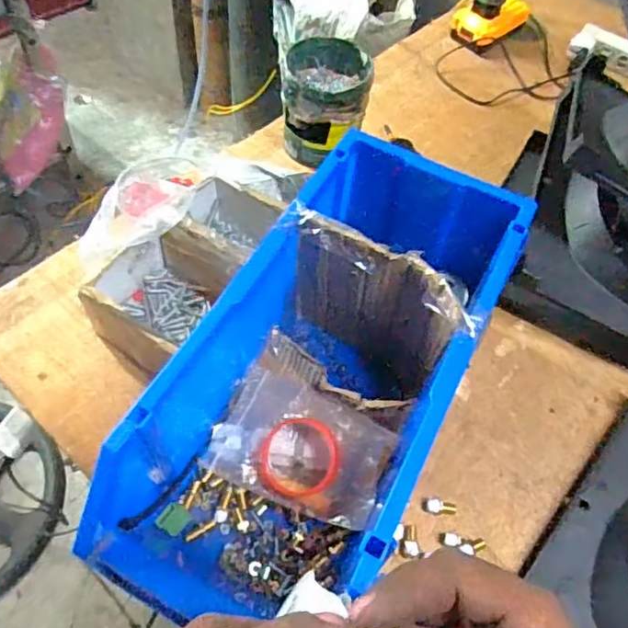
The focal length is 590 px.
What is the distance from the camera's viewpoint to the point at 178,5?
1781 mm

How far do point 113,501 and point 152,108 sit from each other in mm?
1748

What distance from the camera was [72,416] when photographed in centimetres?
58.3

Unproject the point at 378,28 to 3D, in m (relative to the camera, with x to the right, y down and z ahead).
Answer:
(0.119, -0.529, 1.089)

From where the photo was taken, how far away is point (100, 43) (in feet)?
6.610

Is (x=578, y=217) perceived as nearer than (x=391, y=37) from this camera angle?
Yes

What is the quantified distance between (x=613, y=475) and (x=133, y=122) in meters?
1.932

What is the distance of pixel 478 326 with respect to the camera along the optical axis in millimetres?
473

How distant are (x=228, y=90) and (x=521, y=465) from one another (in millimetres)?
1495

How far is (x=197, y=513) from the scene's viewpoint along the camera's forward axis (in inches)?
20.87

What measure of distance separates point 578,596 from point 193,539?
1.121ft

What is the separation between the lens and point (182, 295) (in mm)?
661

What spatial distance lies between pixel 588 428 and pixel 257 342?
1.179 ft

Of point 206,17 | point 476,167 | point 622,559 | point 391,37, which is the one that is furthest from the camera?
point 206,17

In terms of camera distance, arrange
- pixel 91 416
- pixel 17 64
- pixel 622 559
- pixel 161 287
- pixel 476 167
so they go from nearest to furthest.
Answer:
pixel 622 559, pixel 91 416, pixel 161 287, pixel 476 167, pixel 17 64

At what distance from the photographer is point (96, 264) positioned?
1.934 ft

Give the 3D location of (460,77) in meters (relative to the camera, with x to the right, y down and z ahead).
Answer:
(0.240, -0.388, 0.963)

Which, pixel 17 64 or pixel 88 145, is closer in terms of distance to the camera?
pixel 17 64

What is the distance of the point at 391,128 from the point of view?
847 millimetres

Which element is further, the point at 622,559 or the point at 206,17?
the point at 206,17

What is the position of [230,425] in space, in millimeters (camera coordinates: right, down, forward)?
(-79, 105, 553)

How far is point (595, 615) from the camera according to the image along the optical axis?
0.505m

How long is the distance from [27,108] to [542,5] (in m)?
1.218
